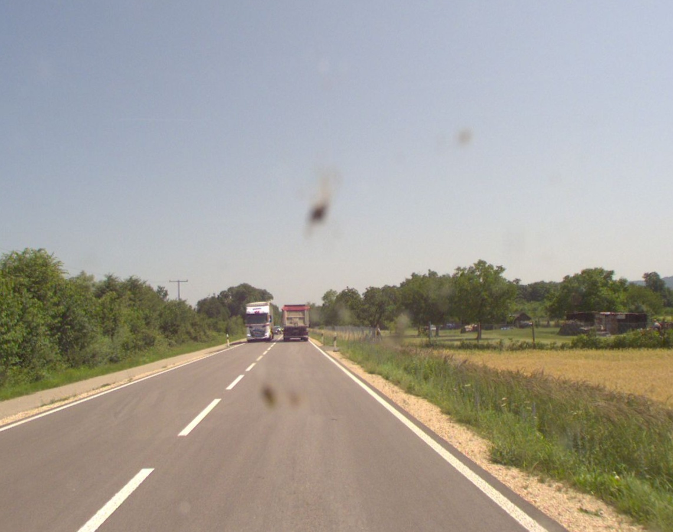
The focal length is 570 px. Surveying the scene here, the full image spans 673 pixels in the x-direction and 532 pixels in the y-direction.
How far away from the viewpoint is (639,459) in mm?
6391

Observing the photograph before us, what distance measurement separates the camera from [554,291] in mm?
77926

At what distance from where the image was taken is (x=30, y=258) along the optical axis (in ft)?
93.5

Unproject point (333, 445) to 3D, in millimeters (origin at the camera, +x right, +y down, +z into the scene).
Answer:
(-58, 2269, 7155)

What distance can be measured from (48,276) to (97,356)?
615cm

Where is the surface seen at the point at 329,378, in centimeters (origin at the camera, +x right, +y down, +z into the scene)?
(-27, 325, 1649)

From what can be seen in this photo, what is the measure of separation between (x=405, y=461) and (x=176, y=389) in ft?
30.4

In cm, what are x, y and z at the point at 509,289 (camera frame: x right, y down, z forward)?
(1809, 261, 6287)

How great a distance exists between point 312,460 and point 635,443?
142 inches

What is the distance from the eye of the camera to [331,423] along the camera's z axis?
346 inches

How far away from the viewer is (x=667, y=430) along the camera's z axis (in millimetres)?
6029

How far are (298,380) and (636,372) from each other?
11853mm

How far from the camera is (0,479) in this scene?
5.66 meters

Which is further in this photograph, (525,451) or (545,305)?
(545,305)

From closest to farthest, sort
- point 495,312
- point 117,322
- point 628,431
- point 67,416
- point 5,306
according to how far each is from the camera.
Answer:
point 628,431, point 67,416, point 5,306, point 117,322, point 495,312

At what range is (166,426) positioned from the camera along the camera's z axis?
855 cm

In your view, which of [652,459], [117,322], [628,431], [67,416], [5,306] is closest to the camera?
[652,459]

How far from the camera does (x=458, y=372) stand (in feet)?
41.6

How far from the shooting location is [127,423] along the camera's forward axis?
9037mm

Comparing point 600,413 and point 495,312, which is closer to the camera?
point 600,413

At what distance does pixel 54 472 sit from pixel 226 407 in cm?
488

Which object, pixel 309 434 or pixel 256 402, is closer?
pixel 309 434

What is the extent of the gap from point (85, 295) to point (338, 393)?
60.9 feet
